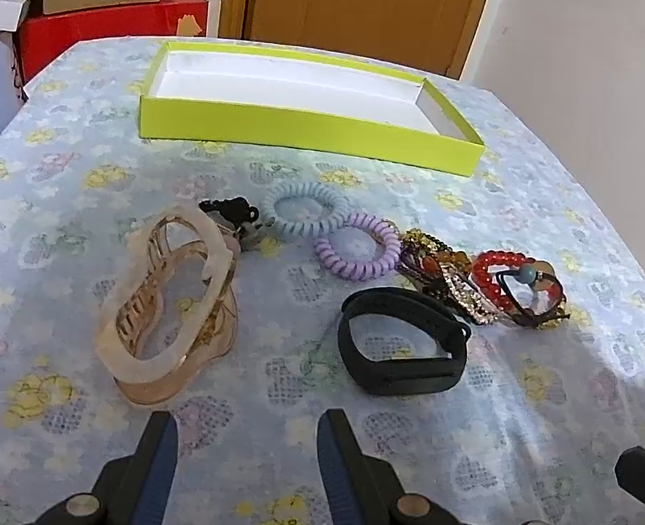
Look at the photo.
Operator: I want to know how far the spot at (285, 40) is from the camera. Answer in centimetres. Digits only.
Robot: 107.7
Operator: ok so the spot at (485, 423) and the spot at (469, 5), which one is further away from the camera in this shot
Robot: spot at (469, 5)
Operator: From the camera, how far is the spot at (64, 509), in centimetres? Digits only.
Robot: 6.1
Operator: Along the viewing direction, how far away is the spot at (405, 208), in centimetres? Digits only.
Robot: 30.1
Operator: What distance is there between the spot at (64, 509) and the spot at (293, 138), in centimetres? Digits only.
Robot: 29.1
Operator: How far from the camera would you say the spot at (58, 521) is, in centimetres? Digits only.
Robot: 5.7
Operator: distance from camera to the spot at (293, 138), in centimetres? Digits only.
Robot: 31.5
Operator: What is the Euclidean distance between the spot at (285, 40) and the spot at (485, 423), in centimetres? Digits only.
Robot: 112.8
